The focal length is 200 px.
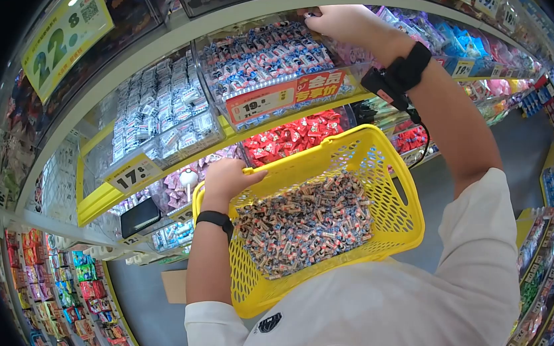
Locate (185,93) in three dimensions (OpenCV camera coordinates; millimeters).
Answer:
(-165, -145, 323)

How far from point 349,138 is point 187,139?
345 mm

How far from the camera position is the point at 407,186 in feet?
1.298

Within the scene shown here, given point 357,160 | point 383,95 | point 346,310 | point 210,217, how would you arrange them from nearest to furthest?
point 346,310
point 383,95
point 210,217
point 357,160

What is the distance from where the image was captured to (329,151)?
46.0 centimetres

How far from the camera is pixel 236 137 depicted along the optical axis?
13.94 inches

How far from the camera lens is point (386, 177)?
1.515 ft

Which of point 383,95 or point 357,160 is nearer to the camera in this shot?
point 383,95

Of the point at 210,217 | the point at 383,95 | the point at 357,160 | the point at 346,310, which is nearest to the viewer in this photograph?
the point at 346,310

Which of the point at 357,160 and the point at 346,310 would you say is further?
the point at 357,160

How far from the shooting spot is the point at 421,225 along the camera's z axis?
35.3 cm

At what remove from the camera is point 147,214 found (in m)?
0.701

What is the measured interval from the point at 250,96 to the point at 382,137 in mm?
329

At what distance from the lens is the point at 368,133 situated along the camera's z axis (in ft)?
1.470

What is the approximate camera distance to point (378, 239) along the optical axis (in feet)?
1.711

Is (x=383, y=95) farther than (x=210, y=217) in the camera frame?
No

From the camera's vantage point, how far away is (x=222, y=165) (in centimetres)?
40.7

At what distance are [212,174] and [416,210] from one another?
45.3 centimetres

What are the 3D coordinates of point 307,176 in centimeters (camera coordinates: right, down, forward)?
(8.1, 0.9, 54.0)

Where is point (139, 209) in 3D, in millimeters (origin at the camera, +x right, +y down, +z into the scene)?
(-561, 136, 677)

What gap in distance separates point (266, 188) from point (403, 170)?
340 mm

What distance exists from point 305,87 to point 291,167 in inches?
8.78

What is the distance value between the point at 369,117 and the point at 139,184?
53.5cm
